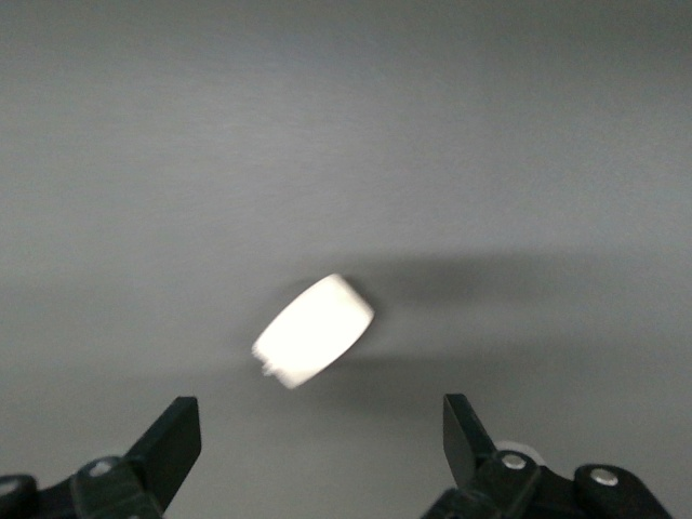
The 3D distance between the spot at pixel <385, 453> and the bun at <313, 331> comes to 10.4 cm.
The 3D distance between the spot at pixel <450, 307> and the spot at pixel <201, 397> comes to 16.7 cm.
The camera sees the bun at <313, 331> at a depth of 23.1 cm.
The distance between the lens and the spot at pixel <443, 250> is 25.4 cm.
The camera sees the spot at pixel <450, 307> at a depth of 25.8 cm.
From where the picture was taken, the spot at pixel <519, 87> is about 24.1 cm away.
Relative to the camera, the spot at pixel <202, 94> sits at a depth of 24.1 cm.
